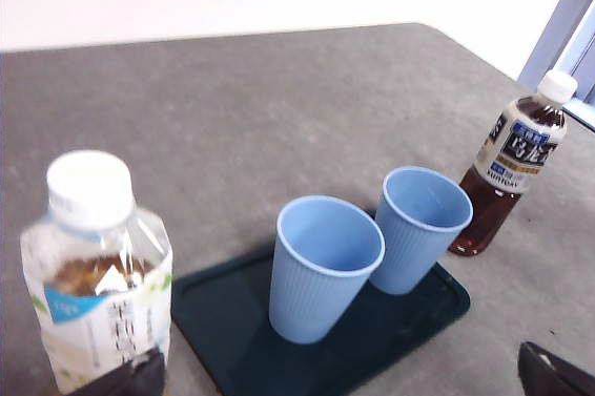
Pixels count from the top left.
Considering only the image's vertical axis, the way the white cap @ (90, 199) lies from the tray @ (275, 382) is up.
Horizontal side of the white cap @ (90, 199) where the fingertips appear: right
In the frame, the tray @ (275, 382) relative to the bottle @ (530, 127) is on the left.
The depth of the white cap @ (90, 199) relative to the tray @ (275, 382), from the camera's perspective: closer.
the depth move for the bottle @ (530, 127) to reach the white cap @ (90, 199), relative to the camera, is closer
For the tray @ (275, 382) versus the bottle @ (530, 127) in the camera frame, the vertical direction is down.
